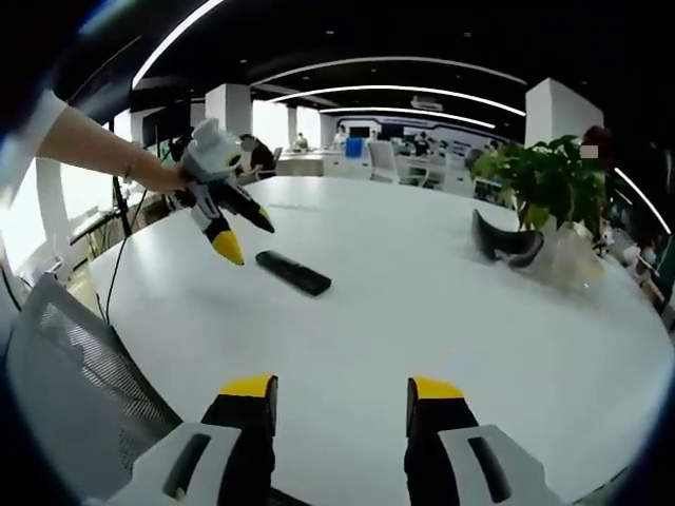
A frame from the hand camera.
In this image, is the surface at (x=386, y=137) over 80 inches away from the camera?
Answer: yes
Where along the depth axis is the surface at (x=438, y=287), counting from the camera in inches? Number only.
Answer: 12.2
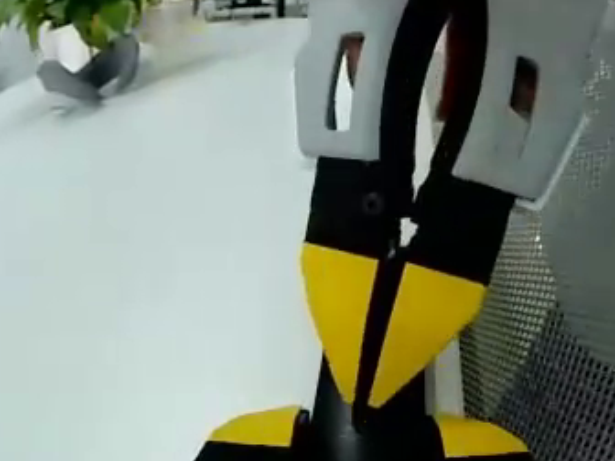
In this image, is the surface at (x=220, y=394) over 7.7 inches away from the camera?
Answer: no
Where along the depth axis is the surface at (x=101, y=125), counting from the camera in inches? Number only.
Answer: 15.8
